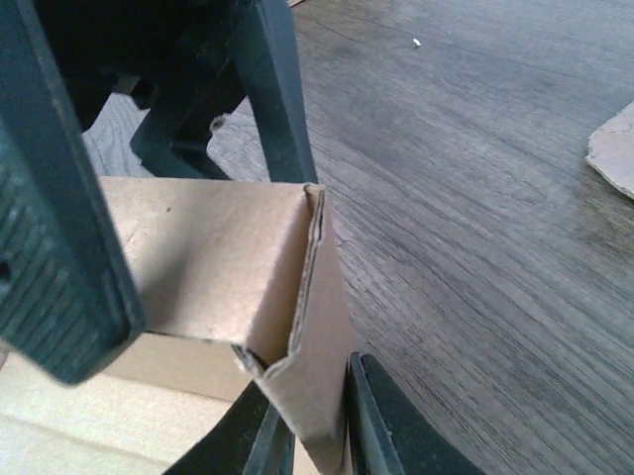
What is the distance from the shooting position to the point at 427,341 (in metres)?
0.174

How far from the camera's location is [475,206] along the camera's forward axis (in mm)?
213

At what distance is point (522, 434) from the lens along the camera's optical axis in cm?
14.3

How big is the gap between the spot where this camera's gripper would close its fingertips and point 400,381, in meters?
0.085

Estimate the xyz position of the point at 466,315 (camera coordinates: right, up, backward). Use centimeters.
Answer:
(6.9, -3.6, -17.7)

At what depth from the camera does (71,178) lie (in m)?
0.046

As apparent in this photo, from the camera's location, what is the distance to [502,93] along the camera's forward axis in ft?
0.873

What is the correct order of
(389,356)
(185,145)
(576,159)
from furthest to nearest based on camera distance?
(576,159), (389,356), (185,145)

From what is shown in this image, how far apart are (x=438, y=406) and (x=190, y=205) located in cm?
13.5

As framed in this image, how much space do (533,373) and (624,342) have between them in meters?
0.038

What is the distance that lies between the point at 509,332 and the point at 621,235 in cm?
7.5

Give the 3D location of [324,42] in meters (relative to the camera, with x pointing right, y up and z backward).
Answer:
(0.009, 0.194, -0.382)

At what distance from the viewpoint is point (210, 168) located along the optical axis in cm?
12.1

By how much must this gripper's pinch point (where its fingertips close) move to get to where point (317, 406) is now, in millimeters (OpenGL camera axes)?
(-1, 5, 28)

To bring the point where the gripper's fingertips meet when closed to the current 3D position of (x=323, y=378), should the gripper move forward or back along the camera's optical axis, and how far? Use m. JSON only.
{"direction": "back", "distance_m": 0.026}

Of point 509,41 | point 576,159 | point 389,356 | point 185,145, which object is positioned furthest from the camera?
point 509,41

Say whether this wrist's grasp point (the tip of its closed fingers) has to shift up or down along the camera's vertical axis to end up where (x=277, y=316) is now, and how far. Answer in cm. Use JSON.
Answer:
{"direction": "up", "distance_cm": 2.3}

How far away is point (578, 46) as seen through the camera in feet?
0.910

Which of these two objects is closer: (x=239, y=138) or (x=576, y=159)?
(x=576, y=159)

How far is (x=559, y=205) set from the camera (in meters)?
0.200

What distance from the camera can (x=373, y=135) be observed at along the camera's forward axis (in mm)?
273

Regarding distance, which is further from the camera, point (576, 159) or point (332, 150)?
point (332, 150)

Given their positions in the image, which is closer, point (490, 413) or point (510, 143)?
point (490, 413)

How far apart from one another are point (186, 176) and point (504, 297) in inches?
5.81

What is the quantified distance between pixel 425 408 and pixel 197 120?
0.139 meters

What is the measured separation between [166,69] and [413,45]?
11.14 inches

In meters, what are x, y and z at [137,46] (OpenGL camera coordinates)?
(-0.049, 0.053, -0.105)
